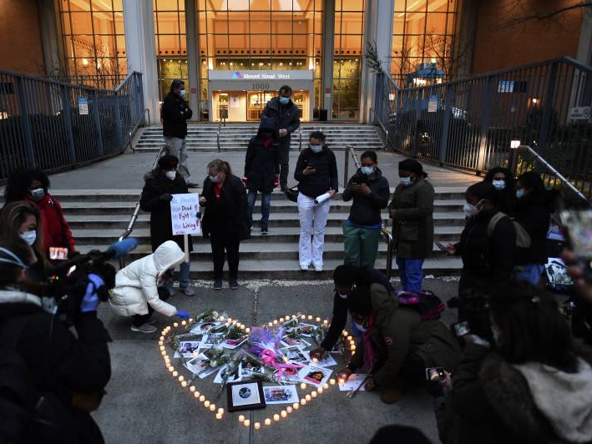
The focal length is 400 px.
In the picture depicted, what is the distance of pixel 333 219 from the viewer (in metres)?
7.04

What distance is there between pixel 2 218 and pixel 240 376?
2.30 meters

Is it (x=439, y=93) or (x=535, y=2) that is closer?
(x=439, y=93)

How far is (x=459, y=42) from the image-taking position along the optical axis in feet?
70.4

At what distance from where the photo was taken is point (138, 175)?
9698mm

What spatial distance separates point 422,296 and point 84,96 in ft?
38.1

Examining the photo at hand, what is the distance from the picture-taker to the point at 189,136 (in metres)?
16.5

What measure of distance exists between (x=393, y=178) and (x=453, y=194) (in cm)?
185

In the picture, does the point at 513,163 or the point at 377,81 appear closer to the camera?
the point at 513,163

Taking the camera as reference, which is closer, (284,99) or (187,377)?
(187,377)

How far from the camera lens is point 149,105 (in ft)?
63.2

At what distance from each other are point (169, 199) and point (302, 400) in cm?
288

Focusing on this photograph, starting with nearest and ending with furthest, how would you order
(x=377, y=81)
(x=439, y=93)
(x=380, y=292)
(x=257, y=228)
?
(x=380, y=292)
(x=257, y=228)
(x=439, y=93)
(x=377, y=81)

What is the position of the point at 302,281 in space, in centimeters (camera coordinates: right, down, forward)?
(10, 88, 589)

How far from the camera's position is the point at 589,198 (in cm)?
554

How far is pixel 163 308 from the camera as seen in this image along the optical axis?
4.21 m

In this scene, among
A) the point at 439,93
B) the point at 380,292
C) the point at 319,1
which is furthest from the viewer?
the point at 319,1

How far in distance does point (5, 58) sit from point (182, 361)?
24743mm

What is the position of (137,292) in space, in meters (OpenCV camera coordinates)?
(-1.70, 0.76, 4.27)

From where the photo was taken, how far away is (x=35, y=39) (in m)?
22.7

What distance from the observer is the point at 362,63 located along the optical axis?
74.4ft

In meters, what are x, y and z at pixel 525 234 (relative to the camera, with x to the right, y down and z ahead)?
(2.12, 0.12, 3.72)

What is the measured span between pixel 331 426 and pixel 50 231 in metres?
3.56
